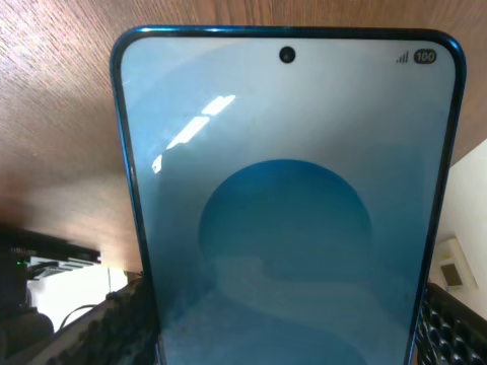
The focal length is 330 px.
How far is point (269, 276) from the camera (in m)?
0.089
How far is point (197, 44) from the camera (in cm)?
7.0
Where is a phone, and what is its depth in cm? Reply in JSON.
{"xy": [288, 122], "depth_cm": 7.5}
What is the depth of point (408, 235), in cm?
8.4
